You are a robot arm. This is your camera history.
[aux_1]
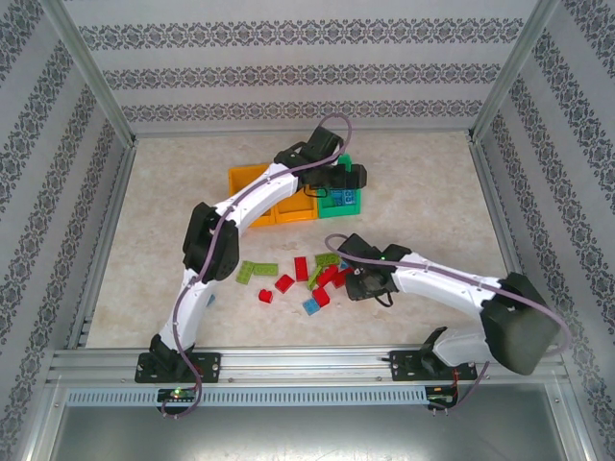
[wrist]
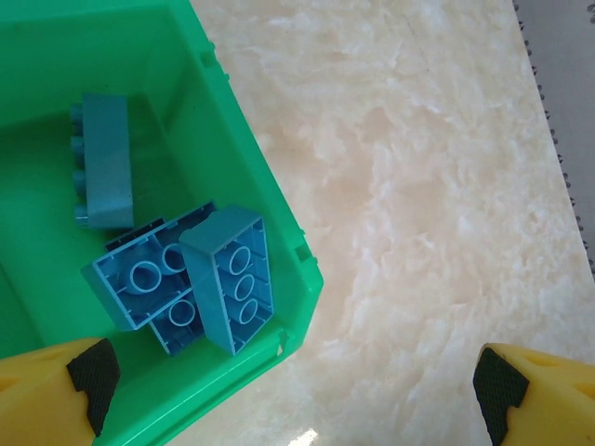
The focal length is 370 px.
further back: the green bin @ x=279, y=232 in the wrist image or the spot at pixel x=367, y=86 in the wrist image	the spot at pixel x=367, y=86 in the wrist image
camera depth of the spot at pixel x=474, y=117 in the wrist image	35 cm
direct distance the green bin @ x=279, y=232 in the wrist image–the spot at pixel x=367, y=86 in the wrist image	19 cm
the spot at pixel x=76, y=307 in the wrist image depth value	18 cm
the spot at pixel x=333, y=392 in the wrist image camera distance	25 cm
